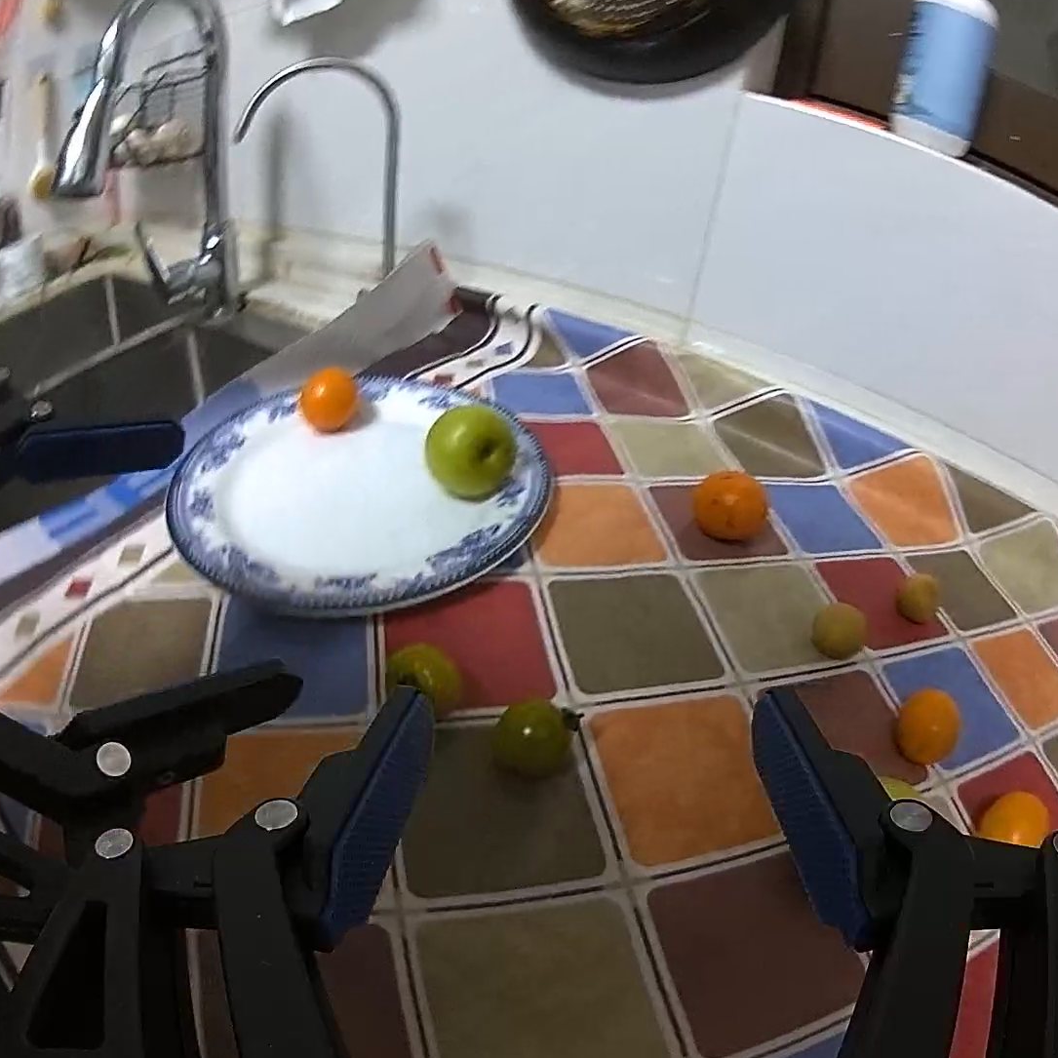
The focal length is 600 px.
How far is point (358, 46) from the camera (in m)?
0.41
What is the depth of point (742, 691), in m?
0.25
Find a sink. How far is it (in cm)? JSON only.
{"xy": [95, 342], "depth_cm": 48.5}
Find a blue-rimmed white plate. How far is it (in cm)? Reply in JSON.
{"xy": [264, 565], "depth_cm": 25.4}
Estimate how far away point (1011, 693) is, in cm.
27.0
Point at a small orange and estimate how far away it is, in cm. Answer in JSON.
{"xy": [330, 398], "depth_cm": 33.8}
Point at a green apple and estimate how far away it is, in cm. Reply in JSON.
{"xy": [472, 450], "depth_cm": 30.2}
